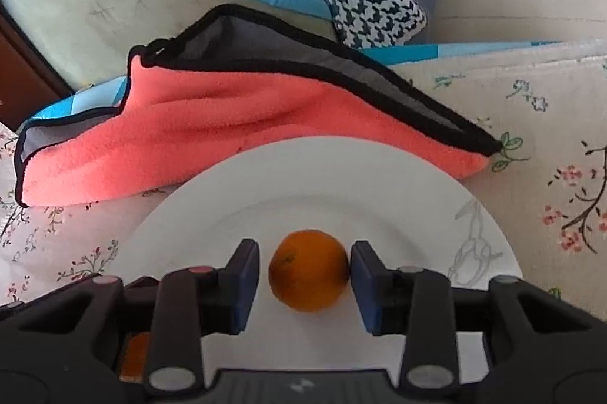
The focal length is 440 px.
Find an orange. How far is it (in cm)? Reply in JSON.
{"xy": [307, 273], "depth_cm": 13.4}
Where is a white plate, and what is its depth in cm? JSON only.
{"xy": [347, 188], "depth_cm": 19.9}
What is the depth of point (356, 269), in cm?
11.9
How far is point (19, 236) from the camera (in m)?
0.301
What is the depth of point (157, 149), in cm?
25.7
